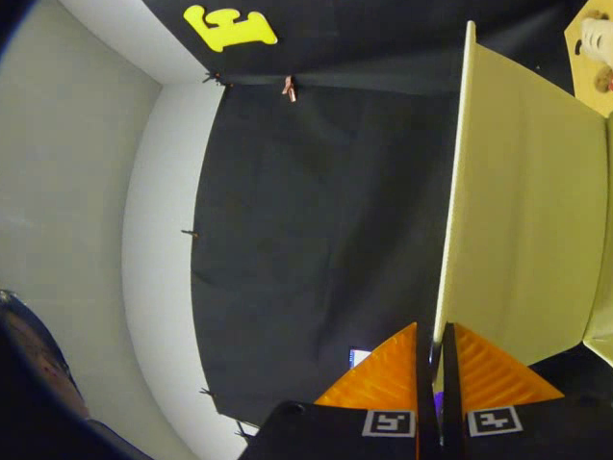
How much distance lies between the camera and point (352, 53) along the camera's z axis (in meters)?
0.90

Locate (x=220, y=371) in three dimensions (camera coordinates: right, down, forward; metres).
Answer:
(-0.452, 0.708, 1.255)

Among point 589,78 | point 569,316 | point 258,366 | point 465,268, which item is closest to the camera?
point 465,268

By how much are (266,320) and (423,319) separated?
57.5cm

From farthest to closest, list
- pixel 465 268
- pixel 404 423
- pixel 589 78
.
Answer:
pixel 589 78
pixel 465 268
pixel 404 423

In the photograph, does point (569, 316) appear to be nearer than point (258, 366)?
Yes

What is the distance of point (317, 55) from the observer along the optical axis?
960mm

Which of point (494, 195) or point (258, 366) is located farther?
point (258, 366)

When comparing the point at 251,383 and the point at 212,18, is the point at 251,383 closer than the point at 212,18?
No

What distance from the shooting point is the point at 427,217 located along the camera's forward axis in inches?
36.83

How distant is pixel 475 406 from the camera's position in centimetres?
7.2

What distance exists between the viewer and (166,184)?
1.37 meters

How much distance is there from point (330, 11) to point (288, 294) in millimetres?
1048

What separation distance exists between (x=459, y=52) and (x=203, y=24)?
2.967ft

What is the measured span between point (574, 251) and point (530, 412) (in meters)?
0.19

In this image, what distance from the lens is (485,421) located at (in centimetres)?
6.0

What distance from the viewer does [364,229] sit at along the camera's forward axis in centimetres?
101.6

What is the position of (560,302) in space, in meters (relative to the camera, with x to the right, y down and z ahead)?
(0.184, 0.073, 0.178)

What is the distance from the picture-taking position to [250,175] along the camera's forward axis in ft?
3.88

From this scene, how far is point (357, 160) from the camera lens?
40.42 inches

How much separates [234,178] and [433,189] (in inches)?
29.41

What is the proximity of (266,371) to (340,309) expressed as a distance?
0.48m

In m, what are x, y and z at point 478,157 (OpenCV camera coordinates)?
(0.088, -0.044, 0.142)
